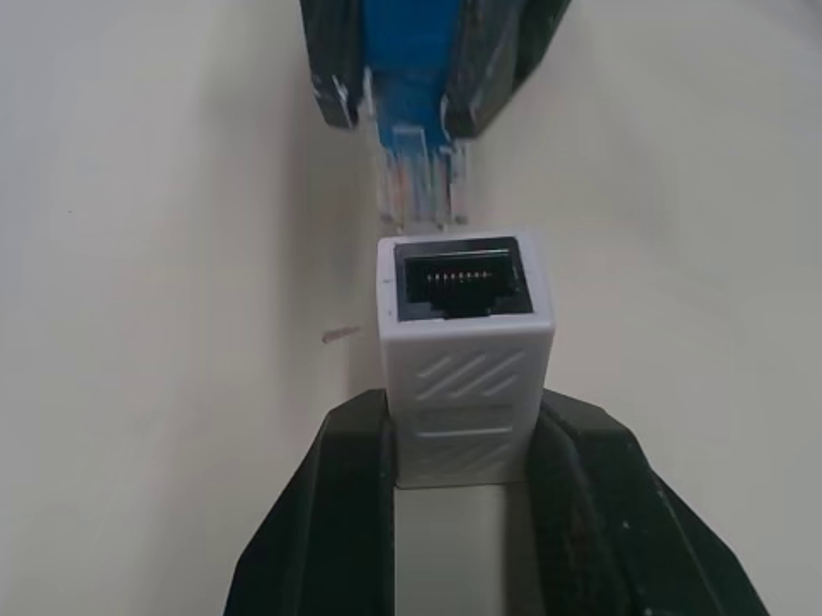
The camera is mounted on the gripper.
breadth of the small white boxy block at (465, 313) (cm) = 2
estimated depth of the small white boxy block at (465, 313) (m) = 0.08
